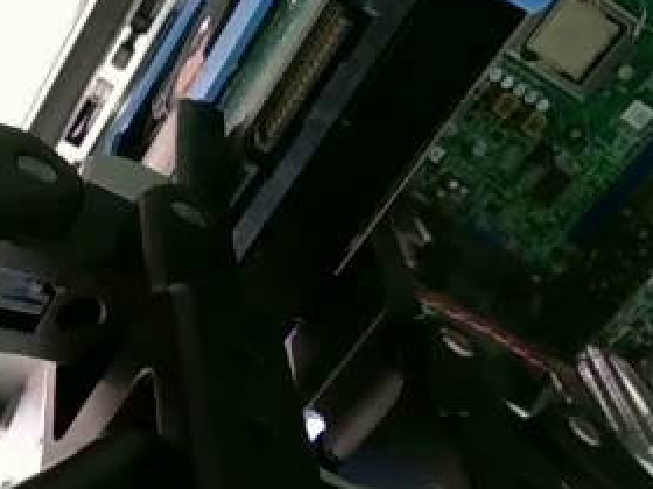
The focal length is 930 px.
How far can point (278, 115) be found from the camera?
13.5 centimetres

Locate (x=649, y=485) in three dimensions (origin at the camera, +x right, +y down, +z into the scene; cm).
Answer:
(3.9, 3.0, 11.8)

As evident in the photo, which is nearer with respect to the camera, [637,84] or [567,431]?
[567,431]

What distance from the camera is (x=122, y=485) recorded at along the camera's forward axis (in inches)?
3.04

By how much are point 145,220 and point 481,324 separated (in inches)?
10.87

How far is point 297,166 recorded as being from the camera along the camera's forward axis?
0.434 feet

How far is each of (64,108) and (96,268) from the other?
211 mm

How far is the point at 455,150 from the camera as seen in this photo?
0.48 meters

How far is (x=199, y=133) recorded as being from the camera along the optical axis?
5.47 inches

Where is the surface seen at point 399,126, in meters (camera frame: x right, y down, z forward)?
(0.010, -0.016, 0.132)

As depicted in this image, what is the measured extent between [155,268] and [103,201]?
0.02 metres

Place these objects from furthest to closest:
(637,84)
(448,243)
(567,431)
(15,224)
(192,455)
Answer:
(637,84) → (448,243) → (567,431) → (15,224) → (192,455)

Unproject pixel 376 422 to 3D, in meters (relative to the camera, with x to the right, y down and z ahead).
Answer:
(0.006, 0.023, 0.122)

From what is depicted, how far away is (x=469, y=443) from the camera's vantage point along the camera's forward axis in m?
0.10

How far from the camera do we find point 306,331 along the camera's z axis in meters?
0.14

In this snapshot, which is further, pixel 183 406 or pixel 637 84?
pixel 637 84

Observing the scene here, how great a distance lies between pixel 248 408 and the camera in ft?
0.28

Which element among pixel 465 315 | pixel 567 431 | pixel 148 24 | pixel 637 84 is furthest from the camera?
pixel 637 84

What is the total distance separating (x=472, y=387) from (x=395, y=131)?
1.51 inches

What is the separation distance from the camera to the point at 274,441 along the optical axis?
83 mm

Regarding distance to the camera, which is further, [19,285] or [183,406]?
[19,285]

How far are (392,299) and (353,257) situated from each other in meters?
0.01
